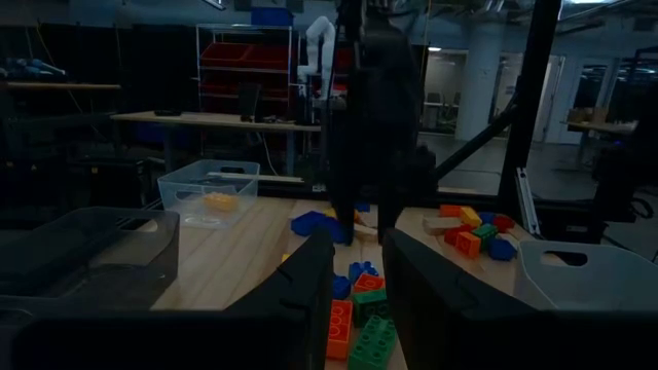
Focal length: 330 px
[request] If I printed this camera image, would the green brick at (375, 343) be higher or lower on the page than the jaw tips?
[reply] lower
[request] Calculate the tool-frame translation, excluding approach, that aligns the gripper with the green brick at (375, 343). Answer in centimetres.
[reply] 3.2 to the right and 19.3 down
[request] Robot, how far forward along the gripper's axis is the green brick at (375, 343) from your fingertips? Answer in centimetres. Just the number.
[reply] 15.2
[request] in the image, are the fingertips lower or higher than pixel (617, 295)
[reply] higher
